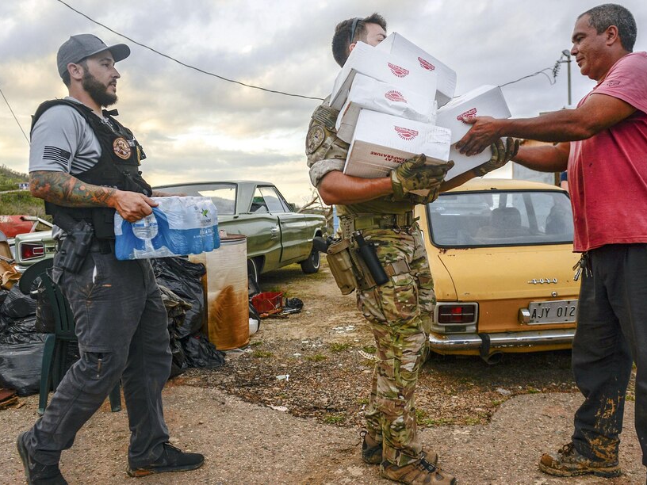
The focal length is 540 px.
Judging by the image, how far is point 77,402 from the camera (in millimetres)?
2403

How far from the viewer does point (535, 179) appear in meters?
12.4

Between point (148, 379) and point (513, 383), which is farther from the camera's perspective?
point (513, 383)

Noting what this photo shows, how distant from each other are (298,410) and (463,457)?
1.19m

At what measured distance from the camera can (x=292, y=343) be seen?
5320 mm

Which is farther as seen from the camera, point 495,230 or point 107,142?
point 495,230

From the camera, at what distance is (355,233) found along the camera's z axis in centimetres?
253

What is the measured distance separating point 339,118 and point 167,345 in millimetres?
1487

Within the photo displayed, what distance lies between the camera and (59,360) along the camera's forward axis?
3.68 metres

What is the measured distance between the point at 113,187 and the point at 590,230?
2154 mm

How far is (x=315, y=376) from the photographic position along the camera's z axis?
4.32 m

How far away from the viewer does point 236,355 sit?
16.2ft

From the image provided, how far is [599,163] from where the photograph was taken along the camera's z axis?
2.32 m

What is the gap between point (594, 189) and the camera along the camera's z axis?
235 cm

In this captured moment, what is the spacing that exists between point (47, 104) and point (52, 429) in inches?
54.8

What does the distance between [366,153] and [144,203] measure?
0.98 metres

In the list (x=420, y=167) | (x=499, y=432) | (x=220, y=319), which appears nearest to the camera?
(x=420, y=167)

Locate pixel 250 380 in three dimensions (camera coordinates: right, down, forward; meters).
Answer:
(-0.56, 1.08, 4.26)

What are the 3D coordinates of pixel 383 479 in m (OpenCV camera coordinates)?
(0.29, 1.15, 2.62)

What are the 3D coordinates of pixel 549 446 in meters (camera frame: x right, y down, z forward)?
(1.25, 1.13, 2.94)

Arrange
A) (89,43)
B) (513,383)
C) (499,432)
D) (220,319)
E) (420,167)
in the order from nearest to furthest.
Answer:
(420,167), (89,43), (499,432), (513,383), (220,319)

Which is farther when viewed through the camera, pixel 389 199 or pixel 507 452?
pixel 507 452

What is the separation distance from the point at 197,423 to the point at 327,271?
7.23 metres
